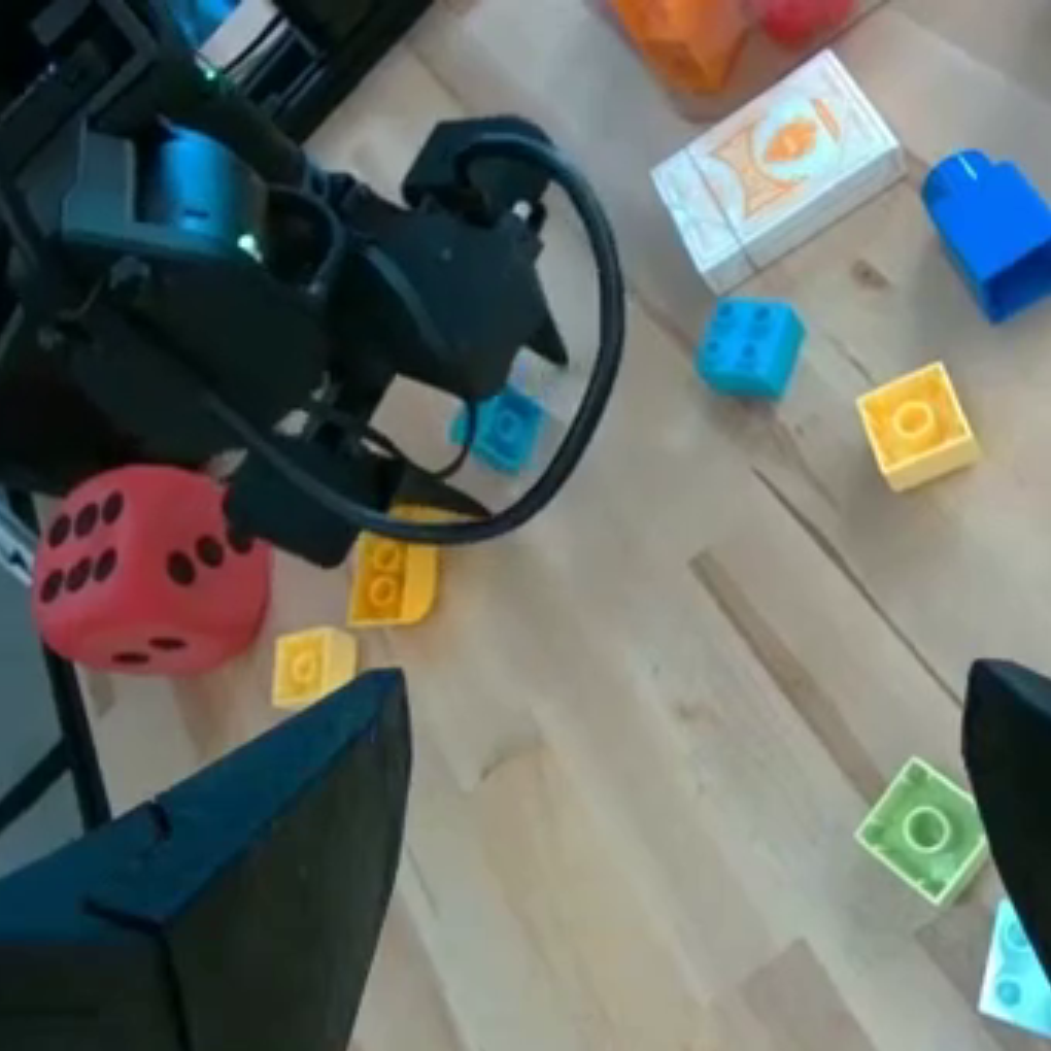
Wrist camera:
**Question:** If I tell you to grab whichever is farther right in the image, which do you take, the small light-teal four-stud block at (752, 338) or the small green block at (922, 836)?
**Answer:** the small green block

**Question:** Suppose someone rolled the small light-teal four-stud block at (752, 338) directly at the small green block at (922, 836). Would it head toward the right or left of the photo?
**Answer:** right

